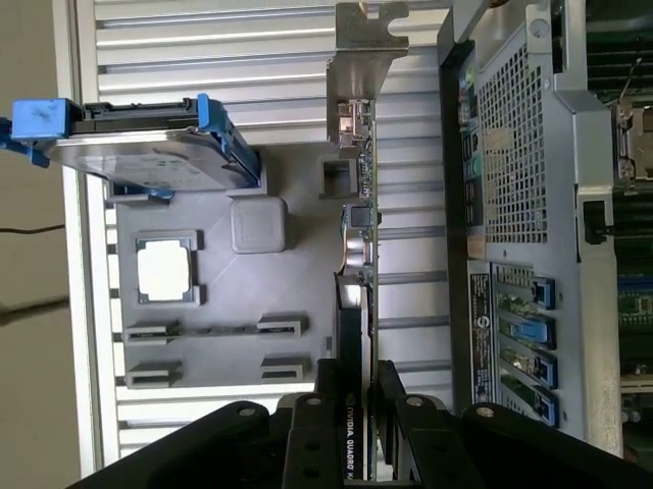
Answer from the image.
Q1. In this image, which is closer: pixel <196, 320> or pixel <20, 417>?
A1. Pixel <196, 320>.

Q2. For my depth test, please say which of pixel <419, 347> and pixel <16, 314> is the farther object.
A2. Pixel <16, 314>.

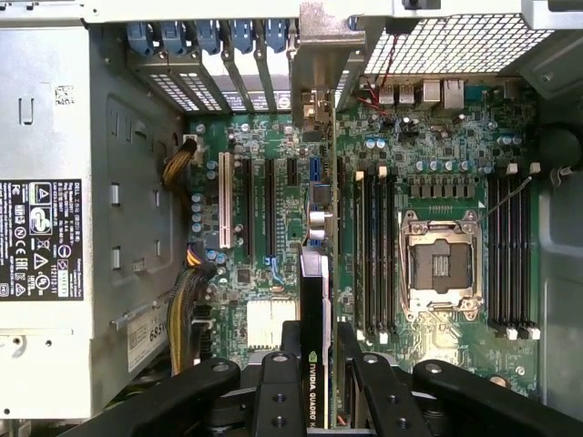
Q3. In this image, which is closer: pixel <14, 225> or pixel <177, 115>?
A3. Pixel <14, 225>.

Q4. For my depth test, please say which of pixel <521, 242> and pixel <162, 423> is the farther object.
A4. Pixel <521, 242>.

